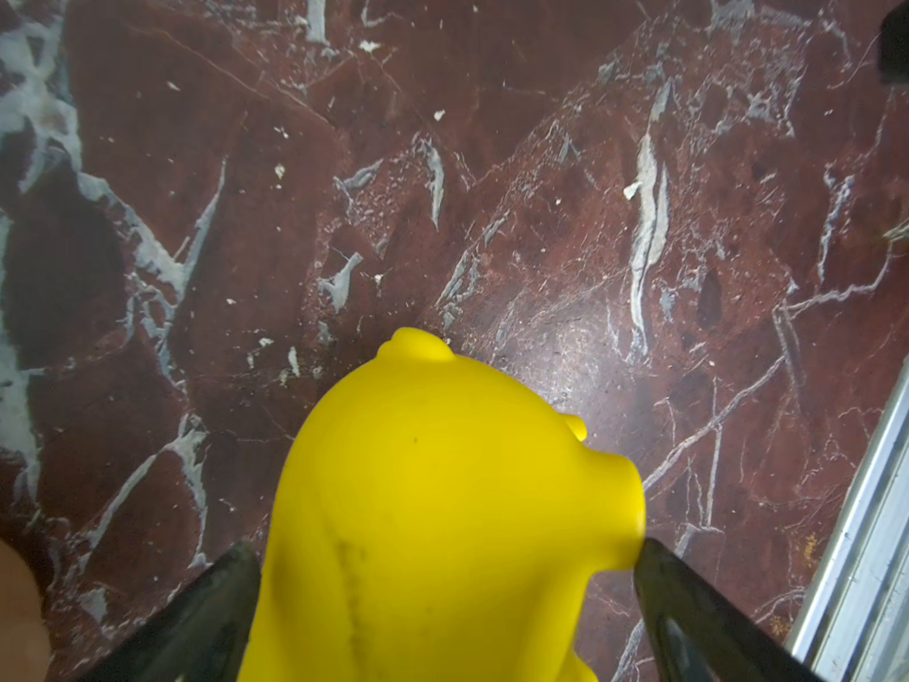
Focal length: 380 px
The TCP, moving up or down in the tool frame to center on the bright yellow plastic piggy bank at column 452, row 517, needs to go 1.6 cm up.
